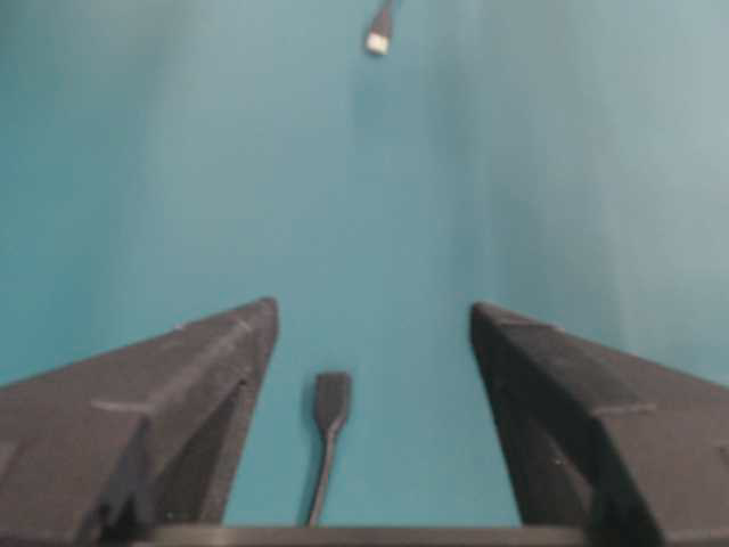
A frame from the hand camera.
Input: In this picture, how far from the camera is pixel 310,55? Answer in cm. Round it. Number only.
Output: 49
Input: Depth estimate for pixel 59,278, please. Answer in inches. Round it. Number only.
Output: 16
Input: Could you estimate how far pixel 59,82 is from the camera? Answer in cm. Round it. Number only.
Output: 47
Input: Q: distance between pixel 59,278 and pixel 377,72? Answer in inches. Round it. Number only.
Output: 9
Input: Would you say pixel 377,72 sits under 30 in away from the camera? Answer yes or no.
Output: Yes
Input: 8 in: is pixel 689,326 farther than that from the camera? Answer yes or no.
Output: Yes
